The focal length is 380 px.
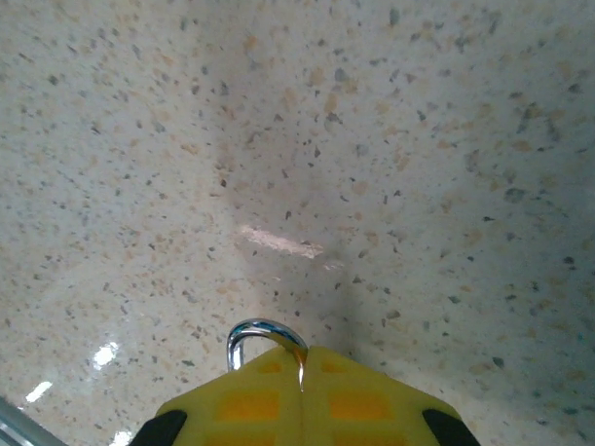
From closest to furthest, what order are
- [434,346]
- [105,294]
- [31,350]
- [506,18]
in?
[506,18] < [434,346] < [105,294] < [31,350]

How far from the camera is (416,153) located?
8.5 centimetres

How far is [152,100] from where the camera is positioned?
11.4cm

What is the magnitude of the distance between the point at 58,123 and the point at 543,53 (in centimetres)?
14.8

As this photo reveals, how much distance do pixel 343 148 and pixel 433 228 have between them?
28 millimetres

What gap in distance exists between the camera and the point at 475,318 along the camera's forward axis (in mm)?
88

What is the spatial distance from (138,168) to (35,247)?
8.1cm

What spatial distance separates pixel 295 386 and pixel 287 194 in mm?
49

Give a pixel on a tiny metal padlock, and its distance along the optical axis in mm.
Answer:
[267,332], 100 mm

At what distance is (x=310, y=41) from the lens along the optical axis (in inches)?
3.48

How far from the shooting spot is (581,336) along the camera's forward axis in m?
0.079

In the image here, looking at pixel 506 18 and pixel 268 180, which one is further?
pixel 268 180

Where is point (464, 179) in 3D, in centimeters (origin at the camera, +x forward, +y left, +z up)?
(8.2, -3.6, 0.9)

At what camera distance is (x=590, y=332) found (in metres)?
0.078

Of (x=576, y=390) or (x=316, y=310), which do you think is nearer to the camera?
(x=576, y=390)

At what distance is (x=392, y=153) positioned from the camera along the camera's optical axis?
0.285 ft

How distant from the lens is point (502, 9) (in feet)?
0.233

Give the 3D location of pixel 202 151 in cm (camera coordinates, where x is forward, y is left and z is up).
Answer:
(11.1, 2.8, 2.1)
